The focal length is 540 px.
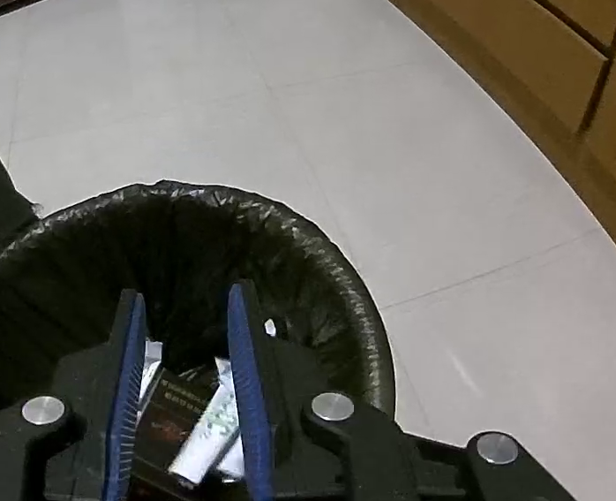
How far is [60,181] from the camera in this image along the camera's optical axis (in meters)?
0.960

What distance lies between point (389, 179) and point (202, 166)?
351 millimetres

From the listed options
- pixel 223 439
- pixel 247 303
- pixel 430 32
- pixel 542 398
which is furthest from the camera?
pixel 430 32

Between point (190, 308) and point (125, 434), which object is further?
point (190, 308)

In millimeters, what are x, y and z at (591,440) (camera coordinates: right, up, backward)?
(423, -282, -678)

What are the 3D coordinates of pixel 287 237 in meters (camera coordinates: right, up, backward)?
(-0.010, 0.007, -0.271)

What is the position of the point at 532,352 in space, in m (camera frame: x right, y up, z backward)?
(0.346, -0.161, -0.769)

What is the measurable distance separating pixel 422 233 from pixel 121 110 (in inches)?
26.87

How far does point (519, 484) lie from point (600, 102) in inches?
36.55

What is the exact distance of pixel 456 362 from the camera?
76.2 cm

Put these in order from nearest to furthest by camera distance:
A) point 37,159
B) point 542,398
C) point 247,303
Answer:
point 247,303 < point 542,398 < point 37,159

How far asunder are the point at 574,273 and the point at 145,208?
795 mm

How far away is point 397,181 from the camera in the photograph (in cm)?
98.3

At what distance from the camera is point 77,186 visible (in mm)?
955

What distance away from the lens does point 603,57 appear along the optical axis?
77.0 centimetres

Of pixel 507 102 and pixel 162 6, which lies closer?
pixel 507 102

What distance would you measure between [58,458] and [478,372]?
2.479ft

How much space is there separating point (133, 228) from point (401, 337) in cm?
56.1

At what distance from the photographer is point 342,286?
0.251 m

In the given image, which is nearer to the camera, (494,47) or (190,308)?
(190,308)

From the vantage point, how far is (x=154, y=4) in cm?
138.4

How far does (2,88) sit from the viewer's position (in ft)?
3.736

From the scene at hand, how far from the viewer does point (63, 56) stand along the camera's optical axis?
4.019 feet
